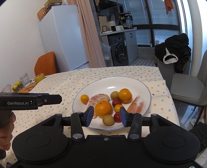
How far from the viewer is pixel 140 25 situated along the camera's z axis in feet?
7.068

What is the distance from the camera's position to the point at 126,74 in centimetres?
41.4

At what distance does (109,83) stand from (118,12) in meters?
2.783

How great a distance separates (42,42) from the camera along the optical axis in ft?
3.737

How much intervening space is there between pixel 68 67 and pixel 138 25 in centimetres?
226.3

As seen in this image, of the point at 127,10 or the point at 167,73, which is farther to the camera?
the point at 127,10

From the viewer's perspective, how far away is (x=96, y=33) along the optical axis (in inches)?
46.53

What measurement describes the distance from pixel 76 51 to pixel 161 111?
1149 mm

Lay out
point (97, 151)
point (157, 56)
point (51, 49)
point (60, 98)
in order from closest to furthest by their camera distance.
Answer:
point (97, 151) → point (60, 98) → point (157, 56) → point (51, 49)

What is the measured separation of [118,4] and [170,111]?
266.5 centimetres

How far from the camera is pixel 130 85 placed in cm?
29.0

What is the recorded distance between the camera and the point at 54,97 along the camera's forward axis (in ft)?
0.547

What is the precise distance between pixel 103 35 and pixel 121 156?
1.686 metres

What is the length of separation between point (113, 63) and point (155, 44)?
1456 millimetres

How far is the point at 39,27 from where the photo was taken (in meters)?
1.007

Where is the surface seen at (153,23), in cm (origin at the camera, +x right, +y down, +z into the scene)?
(122.7, -161.8, 190.0)

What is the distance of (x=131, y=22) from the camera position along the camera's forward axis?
2179 mm

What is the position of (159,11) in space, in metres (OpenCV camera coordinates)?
(1.340, -1.856, 1.603)

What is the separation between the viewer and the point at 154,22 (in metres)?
1.872

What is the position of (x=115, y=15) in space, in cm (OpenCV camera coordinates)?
(26.8, -201.7, 221.9)

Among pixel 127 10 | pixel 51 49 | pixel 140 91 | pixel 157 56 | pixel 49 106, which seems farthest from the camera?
pixel 127 10

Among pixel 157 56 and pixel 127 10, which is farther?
pixel 127 10
